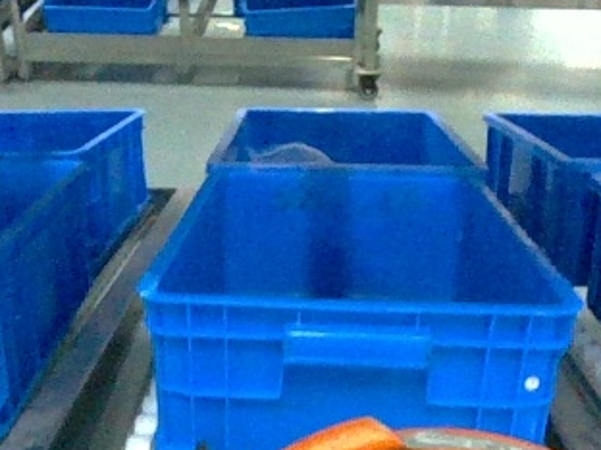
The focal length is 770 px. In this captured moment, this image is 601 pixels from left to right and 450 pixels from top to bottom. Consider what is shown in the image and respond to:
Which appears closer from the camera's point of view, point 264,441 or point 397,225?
point 264,441

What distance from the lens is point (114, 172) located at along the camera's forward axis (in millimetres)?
1181

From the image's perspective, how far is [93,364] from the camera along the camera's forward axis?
2.491ft

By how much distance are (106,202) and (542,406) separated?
2.418 feet

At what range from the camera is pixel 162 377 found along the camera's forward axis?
22.37 inches

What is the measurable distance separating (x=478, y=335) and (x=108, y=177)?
28.81 inches

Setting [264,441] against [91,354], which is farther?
[91,354]

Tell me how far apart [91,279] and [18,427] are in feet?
1.31

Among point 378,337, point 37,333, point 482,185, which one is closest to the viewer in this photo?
point 378,337

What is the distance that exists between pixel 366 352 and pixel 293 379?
6.1cm

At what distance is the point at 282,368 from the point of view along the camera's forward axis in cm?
55.8

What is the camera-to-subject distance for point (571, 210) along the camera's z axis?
0.98 m

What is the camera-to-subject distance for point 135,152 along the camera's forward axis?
1.32 metres

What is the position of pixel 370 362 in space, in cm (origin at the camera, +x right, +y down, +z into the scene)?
(5.0, 9.9, 54.6)

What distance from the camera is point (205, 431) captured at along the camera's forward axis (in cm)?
58.1

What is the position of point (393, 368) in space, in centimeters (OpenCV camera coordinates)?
(6.8, 10.7, 56.4)

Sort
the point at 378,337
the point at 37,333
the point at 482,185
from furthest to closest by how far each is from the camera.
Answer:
the point at 482,185, the point at 37,333, the point at 378,337

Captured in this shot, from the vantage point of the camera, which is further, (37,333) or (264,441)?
(37,333)

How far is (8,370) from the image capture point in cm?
67.5

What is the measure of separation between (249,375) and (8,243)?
0.854 ft

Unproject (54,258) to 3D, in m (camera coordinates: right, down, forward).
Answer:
(-0.267, 0.038, 0.835)

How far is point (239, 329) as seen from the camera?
1.798 feet

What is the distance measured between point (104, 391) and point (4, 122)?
0.80 meters
